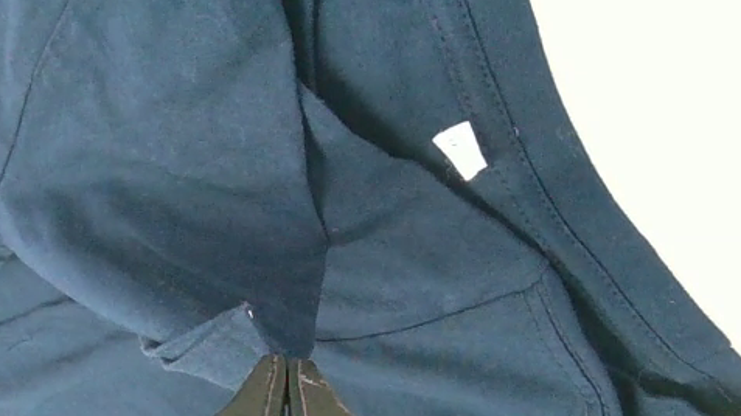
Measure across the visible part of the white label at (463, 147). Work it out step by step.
Actual size ≈ 1.3 cm
Edges: (449, 129), (480, 168)
Apparent size = √((480 − 449)² + (168 − 129)²) = 50 px
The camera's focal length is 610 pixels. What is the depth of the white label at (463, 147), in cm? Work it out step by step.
Distance from the camera = focal length × actual size / apparent size = 610 × 1.3 / 50 = 15.9 cm
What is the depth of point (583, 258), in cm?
15.6
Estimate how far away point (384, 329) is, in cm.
19.9
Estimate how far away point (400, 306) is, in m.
0.19
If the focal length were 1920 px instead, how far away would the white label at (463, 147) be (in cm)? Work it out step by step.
Distance from the camera = focal length × actual size / apparent size = 1920 × 1.3 / 50 = 49.9 cm
